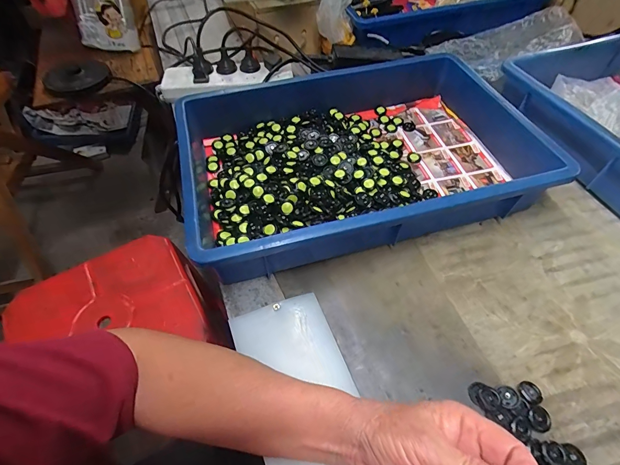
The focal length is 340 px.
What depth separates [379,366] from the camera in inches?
12.88

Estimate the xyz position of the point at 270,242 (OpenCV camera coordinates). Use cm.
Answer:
(-3.7, 0.9, 32.2)

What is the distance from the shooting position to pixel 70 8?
2.867ft

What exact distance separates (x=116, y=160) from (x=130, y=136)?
0.126 metres

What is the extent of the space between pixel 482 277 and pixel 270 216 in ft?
0.823

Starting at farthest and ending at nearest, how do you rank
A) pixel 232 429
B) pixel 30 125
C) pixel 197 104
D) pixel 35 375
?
pixel 30 125, pixel 197 104, pixel 232 429, pixel 35 375

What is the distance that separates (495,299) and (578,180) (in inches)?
8.49

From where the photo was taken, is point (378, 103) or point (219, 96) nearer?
point (219, 96)

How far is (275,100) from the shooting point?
503mm

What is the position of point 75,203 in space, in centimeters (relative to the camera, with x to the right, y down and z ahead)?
(-86.6, -10.7, 124.6)

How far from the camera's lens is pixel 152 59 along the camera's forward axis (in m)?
0.752

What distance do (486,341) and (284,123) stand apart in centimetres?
38.4

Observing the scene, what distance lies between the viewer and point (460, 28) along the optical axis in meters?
0.658

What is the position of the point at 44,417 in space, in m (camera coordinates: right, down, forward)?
(-0.155, 0.108, 0.197)

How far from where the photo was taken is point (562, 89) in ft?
1.624

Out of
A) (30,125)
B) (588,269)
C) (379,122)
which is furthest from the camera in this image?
(30,125)

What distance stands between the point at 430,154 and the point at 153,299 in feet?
1.610

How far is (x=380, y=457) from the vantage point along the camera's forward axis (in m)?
0.212

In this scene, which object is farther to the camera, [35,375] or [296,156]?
[296,156]

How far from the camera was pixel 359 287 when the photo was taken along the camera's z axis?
1.215 ft

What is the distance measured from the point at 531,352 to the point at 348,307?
7.17 inches

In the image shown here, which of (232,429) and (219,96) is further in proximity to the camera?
(219,96)

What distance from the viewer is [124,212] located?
1233 millimetres
